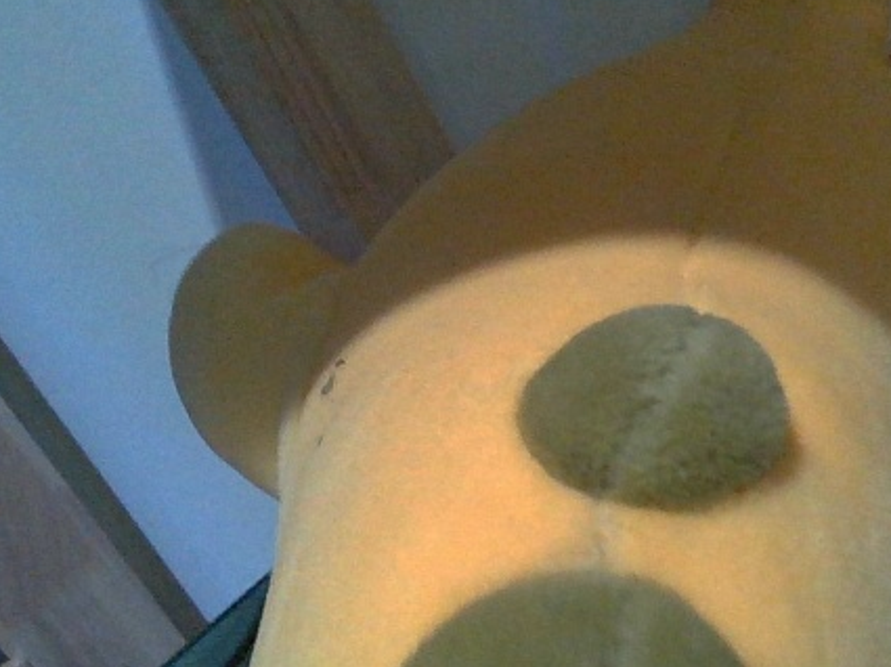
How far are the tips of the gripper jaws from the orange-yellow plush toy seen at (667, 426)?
Around 4.3 centimetres, I'd say.
